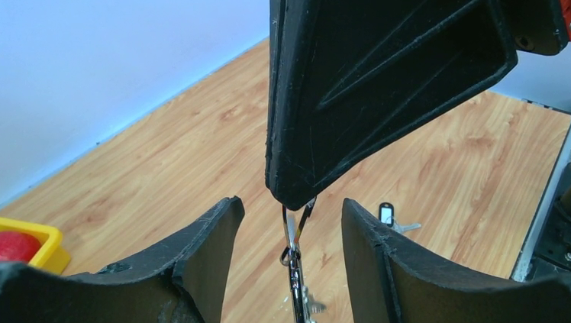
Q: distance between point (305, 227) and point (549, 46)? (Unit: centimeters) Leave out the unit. 43.1
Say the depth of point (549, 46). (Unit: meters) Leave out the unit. 0.080
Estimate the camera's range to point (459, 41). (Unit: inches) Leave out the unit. 3.5
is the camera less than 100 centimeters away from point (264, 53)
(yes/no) yes
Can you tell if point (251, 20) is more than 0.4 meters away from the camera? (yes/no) yes
